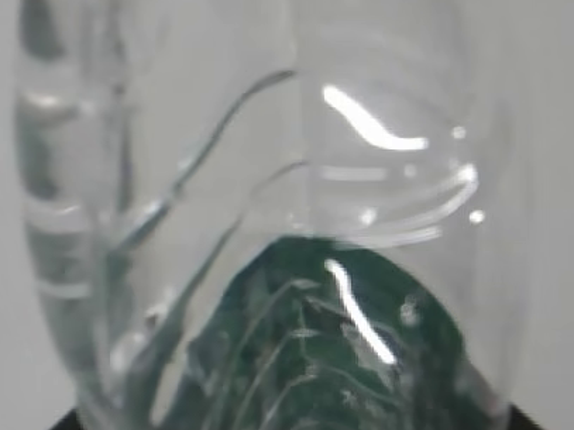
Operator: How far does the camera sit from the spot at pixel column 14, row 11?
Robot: About 29.9 cm from the camera.
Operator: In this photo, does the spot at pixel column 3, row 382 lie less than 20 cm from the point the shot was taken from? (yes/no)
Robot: No
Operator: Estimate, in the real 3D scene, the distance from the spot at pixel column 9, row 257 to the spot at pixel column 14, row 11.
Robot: I get 10.7 cm.
